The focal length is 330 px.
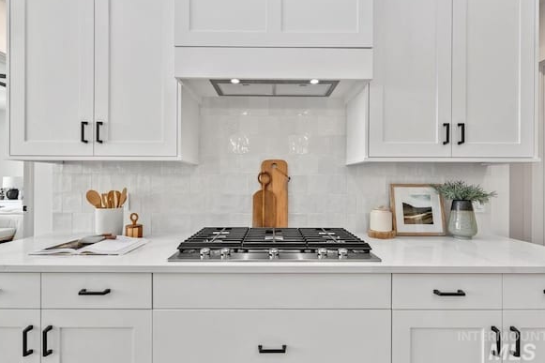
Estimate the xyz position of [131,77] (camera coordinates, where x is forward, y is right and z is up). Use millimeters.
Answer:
(1682, -704, 520)

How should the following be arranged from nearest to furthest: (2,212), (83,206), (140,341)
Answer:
(140,341), (83,206), (2,212)

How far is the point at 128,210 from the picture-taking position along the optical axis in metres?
2.05

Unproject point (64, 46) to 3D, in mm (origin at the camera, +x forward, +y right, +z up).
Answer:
(1681, -1038, 673)

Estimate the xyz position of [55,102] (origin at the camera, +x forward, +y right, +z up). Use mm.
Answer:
(1685, -1087, 394)

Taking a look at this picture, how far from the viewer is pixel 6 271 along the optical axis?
132cm

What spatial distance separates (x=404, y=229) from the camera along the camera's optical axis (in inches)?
77.6

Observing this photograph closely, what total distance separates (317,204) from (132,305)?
1182 millimetres

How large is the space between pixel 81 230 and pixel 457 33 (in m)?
2.39

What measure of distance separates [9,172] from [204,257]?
11.9 feet

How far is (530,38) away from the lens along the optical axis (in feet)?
5.59

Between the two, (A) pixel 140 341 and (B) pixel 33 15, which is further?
(B) pixel 33 15

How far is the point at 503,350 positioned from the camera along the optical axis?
1.32 metres

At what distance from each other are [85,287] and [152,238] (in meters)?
0.57

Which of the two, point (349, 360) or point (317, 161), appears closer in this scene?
point (349, 360)

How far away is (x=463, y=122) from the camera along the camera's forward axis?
1706 millimetres

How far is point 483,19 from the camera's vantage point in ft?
5.61

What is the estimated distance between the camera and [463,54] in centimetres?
170

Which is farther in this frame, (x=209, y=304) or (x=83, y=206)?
(x=83, y=206)

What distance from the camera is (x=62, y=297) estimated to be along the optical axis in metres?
1.32

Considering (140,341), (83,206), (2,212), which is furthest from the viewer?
(2,212)

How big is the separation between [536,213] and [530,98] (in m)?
1.32

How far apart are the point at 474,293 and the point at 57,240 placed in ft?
6.72
